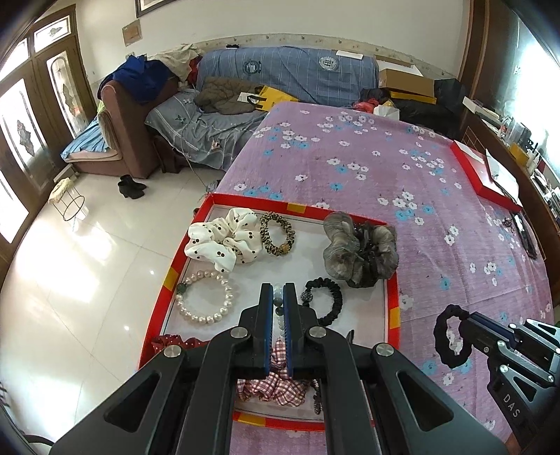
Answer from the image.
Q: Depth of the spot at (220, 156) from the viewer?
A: ~128.3cm
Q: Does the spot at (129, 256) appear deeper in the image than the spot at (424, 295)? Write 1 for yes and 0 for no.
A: 1
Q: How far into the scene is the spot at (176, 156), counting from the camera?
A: ~145.3cm
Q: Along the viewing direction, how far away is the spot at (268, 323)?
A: ~8.7cm
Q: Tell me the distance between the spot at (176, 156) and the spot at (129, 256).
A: ~82.3cm
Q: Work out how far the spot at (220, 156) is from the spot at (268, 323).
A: ~136.2cm
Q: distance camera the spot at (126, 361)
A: ~78.5cm
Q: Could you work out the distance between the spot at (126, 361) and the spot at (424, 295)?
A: ~129.8cm
